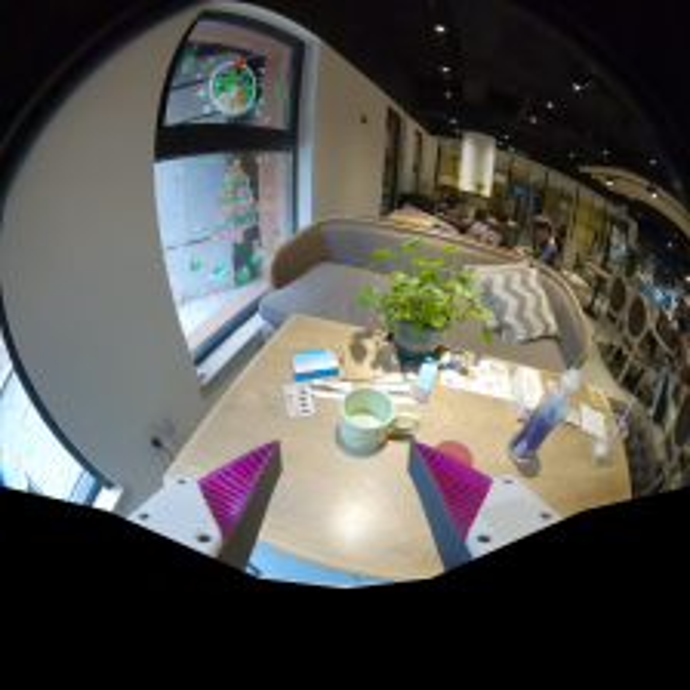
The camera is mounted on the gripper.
| the light wooden table @ (324, 500) z distance from camera | 0.4 meters |
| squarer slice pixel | Can't see any squarer slice |
| closer to camera (the spot at pixel (420, 161) vs the spot at pixel (472, 220)) | The spot at pixel (472, 220) |
